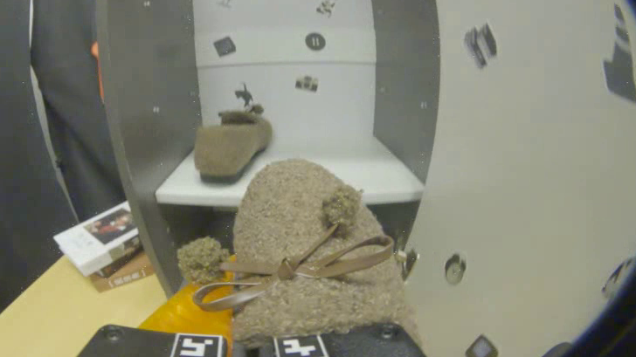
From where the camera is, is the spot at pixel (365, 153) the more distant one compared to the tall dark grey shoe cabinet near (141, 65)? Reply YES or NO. YES.
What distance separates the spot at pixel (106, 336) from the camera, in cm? Roughly 5.4 cm from the viewpoint.
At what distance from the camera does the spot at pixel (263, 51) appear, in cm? Estimated at 48.2 cm.
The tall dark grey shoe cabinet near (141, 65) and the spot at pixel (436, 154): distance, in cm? 38.4 cm or so.
